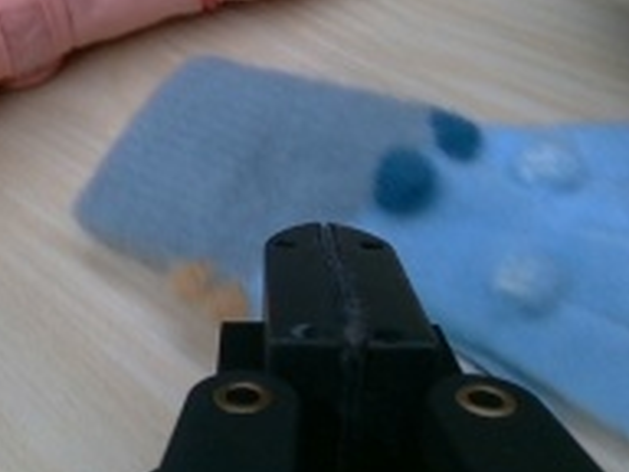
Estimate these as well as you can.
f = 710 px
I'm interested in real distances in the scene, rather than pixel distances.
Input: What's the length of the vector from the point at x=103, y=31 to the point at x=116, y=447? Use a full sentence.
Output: The vector from the point at x=103, y=31 to the point at x=116, y=447 has a length of 10.8 cm.
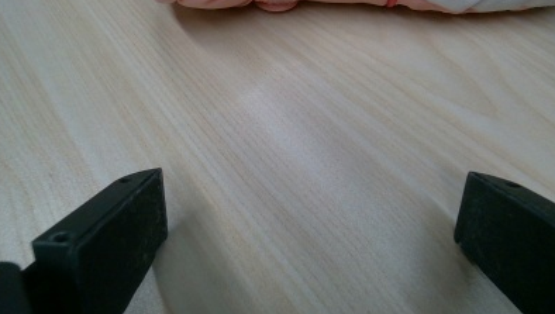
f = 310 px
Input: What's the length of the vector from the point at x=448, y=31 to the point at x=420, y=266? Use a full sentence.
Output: The vector from the point at x=448, y=31 to the point at x=420, y=266 has a length of 10.8 cm.
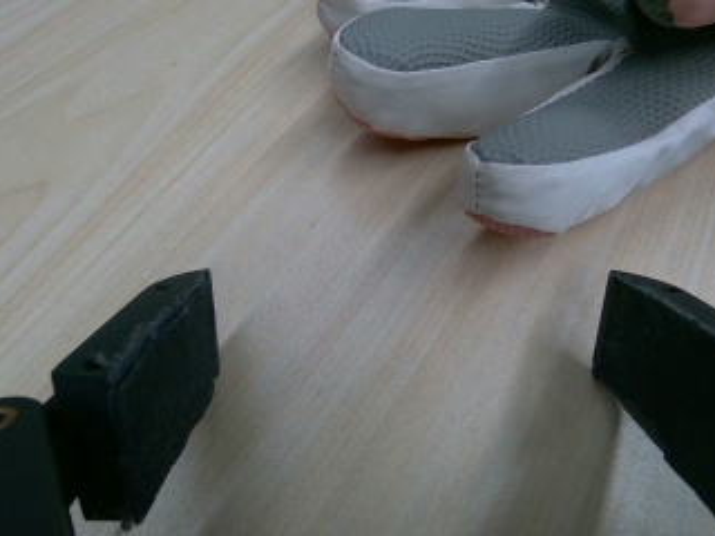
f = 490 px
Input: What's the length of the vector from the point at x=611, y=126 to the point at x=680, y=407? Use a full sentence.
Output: The vector from the point at x=611, y=126 to the point at x=680, y=407 has a length of 6.0 cm.
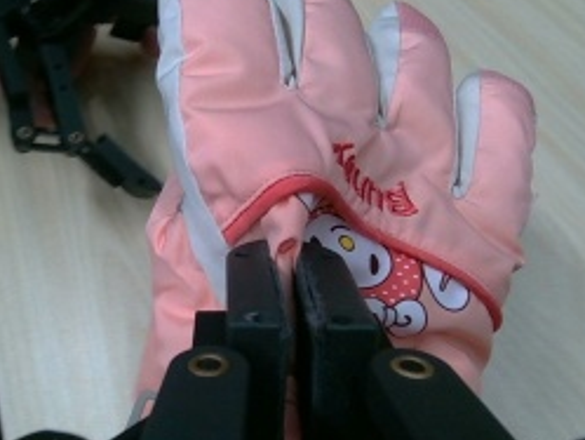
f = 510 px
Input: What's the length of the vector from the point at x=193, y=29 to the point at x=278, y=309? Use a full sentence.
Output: The vector from the point at x=193, y=29 to the point at x=278, y=309 has a length of 8.0 cm.
